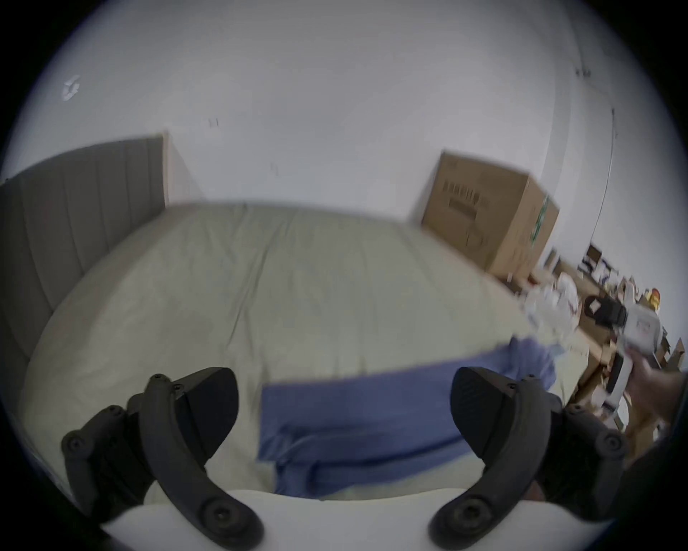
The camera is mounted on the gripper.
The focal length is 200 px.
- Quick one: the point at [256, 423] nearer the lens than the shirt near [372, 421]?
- yes
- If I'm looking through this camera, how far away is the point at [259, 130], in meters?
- 0.738m
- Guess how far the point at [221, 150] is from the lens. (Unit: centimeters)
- 73.6cm
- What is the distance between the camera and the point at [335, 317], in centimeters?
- 39.6cm
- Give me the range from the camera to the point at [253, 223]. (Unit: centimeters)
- 68.7cm
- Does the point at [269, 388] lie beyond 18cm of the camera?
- yes
